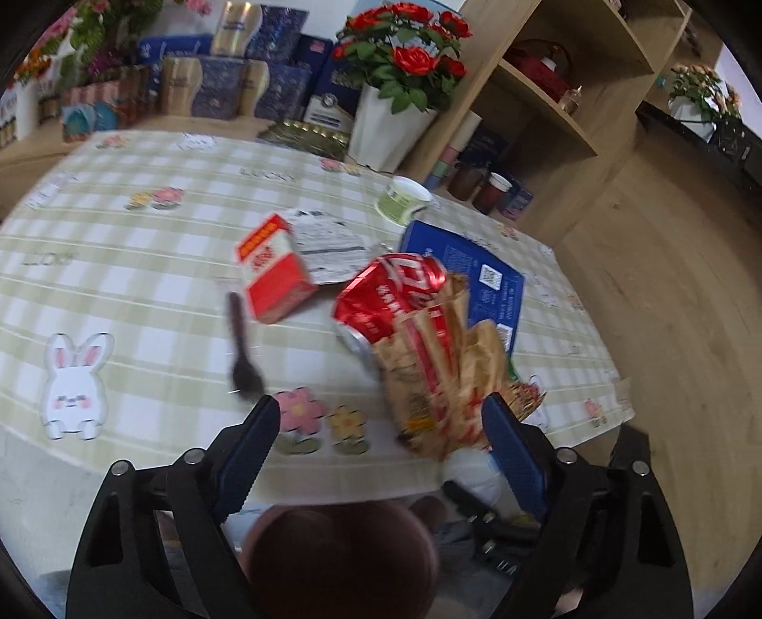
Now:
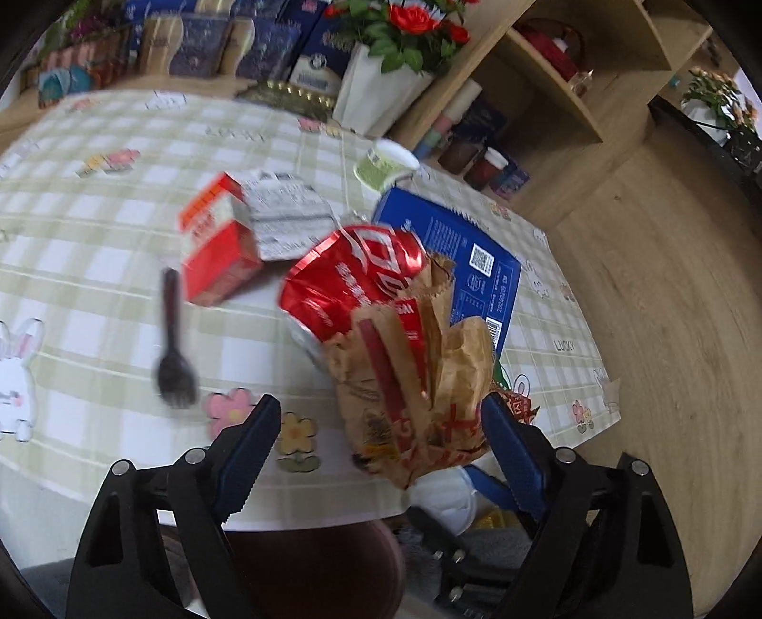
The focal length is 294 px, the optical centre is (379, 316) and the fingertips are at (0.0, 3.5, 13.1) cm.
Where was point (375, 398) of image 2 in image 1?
[416, 379]
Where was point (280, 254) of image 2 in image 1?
[329, 279]
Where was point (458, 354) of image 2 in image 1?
[475, 349]
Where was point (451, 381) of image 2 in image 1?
[472, 370]
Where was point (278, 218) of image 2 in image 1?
[321, 250]
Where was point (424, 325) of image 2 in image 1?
[448, 324]
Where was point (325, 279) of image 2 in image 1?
[369, 298]
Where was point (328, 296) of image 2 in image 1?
[372, 311]
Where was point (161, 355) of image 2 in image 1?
[233, 362]
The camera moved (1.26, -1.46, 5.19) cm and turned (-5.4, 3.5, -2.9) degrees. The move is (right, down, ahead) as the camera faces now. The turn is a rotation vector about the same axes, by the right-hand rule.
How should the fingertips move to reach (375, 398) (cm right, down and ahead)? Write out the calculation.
Match in image 1: (416, 379)
Lens distortion: small
Corrected for the turn = (416, 379) rotated by (5.4, -3.5, 2.9) degrees = (395, 352)
Parallax in y = 352 - 398 = -46 px
Pixels from centre = 352 - 316 = 36 px
Depth = (focal length · move down - pixels from centre · move ahead) / parallax = (294 · (-1.46) - 36 · 5.19) / (-46) = (-429.24 - 186.84) / (-46) = -616.08 / (-46) = 13.4 cm
Right of the camera = (x - centre x) · depth / focal length = (375 - 379) · 13.4 / 294 = -0.2 cm
Down from the camera = (y - centre y) · depth / focal length = (398 - 316) · 13.4 / 294 = 3.7 cm
Offset = (right, down, depth) - fingertips = (-0.2, 3.7, 13.4) - (0.0, 3.5, 13.1) = (-0.2, 0.2, 0.3) cm
Would closing now pinch that exact spot? yes
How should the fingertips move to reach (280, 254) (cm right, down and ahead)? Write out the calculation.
Match in image 1: (329, 279)
Lens distortion: too large to triangulate
Depth ≈ 19.1 cm
Right of the camera ≈ -6.8 cm
Down from the camera ≈ -4.3 cm
Offset = (right, down, depth) - fingertips = (-6.8, -4.3, 19.1) - (0.0, 3.5, 13.1) = (-6.8, -7.8, 6.0) cm
Would closing now pinch that exact spot? no
